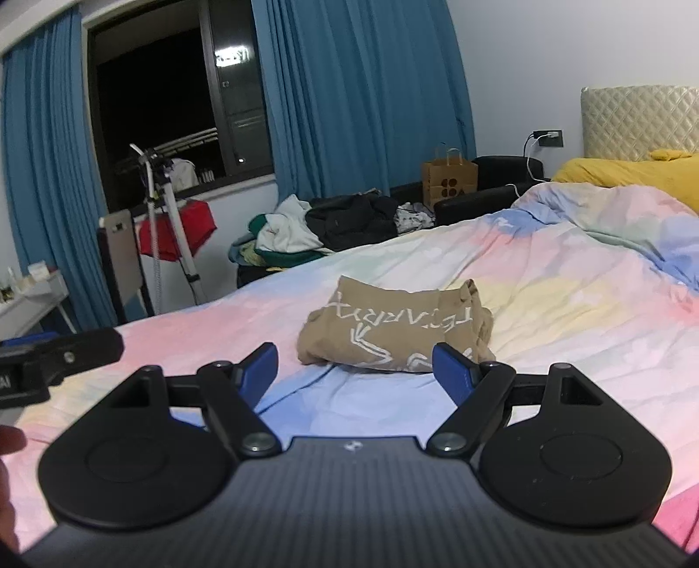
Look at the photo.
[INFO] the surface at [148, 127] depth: 67.8 in
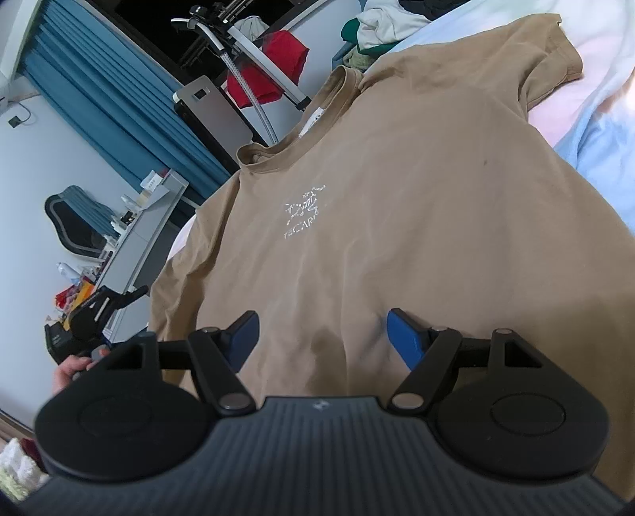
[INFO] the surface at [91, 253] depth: 52.5 in
